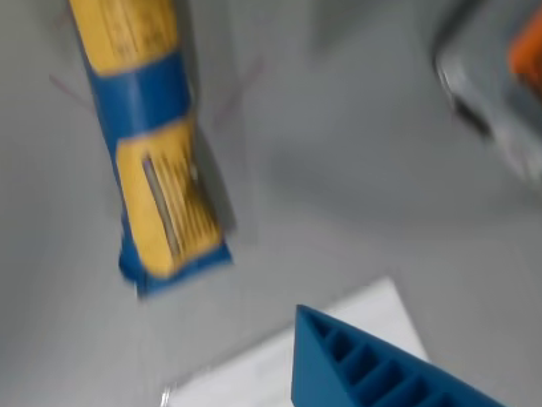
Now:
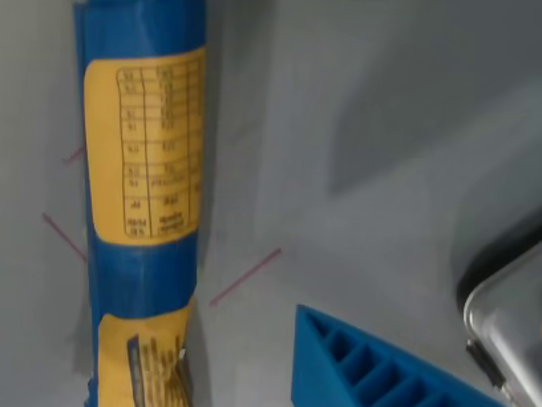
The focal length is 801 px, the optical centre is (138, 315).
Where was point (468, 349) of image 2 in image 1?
[453, 111]
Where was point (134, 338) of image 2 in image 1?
[147, 157]
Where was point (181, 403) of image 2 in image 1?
[204, 217]
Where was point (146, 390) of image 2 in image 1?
[169, 205]
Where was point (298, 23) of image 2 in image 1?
out of view
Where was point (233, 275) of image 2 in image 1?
[226, 95]
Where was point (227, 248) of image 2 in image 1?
[216, 70]
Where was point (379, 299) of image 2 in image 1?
[363, 86]
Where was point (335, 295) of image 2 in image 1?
[322, 92]
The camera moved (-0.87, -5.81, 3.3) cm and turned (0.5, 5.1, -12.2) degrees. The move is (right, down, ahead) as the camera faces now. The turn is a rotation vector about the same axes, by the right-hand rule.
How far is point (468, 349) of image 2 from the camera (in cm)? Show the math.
Same point in image 1: (453, 111)
Lens distortion: small
With the camera's turn undone = (453, 111) rotated by (-0.5, -5.1, 12.2) degrees = (407, 186)
Shift in y = 186 - 349 = -163 px
Pixels from centre = 186 - 315 = -129 px
Depth = (focal length * move down - pixels from centre * move ahead) / shift = (801 * (-5.81) - (-129) * 3.3) / (-163) = (-4653.81 - (-425.7)) / (-163) = -4228.11 / (-163) = 25.9 cm
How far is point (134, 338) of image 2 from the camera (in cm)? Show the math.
Same point in image 1: (147, 157)
Lens distortion: small
With the camera's turn undone = (147, 157) rotated by (-0.5, -5.1, 12.2) degrees = (109, 162)
Shift in y = 162 - 338 = -176 px
Pixels from centre = 162 - 315 = -153 px
Depth = (focal length * move down - pixels from centre * move ahead) / shift = (801 * (-5.81) - (-153) * 3.3) / (-176) = (-4653.81 - (-504.9)) / (-176) = -4148.91 / (-176) = 23.6 cm
